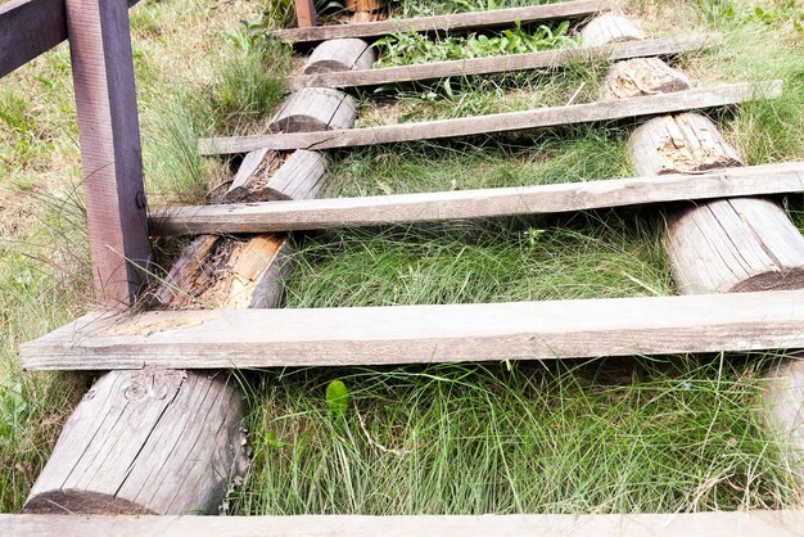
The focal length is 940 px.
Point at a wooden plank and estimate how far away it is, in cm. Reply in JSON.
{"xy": [497, 122], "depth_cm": 191.8}
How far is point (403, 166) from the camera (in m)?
1.93
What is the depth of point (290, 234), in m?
1.67
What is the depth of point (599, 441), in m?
1.27
